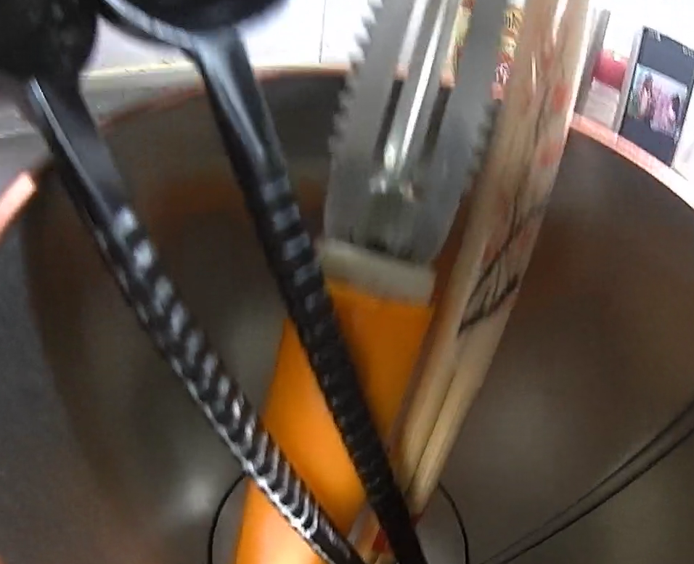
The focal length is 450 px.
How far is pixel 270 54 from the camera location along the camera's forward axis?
1.222 ft

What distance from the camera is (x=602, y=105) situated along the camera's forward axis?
1.018ft

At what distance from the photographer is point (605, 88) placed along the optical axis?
30.8 centimetres

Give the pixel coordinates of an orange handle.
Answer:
(376, 340)

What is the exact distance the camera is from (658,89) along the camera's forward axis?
28.4 cm

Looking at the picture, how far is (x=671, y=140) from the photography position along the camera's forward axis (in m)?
0.313

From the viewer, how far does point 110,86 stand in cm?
36.3

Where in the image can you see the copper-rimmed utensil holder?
(671, 377)

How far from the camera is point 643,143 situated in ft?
1.027
